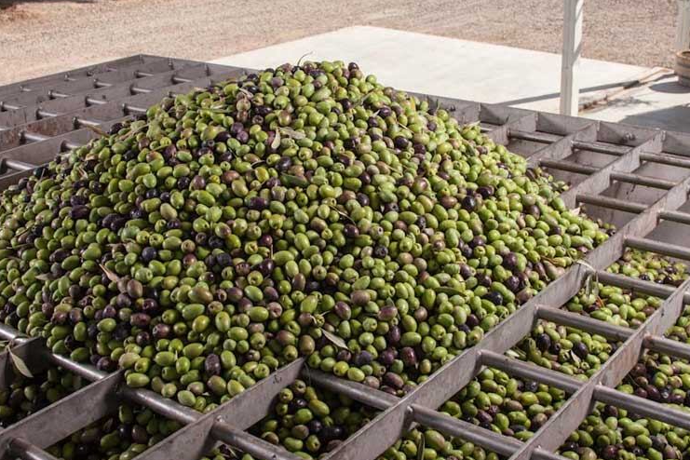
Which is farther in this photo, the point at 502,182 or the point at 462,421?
the point at 502,182

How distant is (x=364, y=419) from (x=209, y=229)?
788mm

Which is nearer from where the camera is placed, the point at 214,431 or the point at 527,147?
the point at 214,431

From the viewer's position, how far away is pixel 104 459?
2.57 m

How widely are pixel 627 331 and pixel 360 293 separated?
835 mm

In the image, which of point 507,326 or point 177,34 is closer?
point 507,326

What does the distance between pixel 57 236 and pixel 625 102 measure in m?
7.33

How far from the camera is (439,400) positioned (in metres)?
2.56

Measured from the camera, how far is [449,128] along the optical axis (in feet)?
12.4

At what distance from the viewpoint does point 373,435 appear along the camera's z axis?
233cm

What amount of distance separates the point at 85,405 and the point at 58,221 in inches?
36.3

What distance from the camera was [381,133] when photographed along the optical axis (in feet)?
11.2

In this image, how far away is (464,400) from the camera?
8.75 feet

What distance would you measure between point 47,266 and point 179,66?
10.6ft

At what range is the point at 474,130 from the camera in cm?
391

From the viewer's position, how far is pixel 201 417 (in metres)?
2.37

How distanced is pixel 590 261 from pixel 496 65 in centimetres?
786

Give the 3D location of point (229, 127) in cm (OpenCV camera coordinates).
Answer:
(-42, -37, 329)

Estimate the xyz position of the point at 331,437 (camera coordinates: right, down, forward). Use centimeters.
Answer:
(-4, 57, 253)

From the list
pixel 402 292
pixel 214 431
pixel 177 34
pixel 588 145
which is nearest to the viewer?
pixel 214 431

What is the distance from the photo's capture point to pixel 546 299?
118 inches

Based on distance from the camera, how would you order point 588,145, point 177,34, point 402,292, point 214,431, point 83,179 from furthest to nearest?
point 177,34 → point 588,145 → point 83,179 → point 402,292 → point 214,431

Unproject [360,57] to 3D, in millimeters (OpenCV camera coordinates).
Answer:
(201, -2170, 11308)
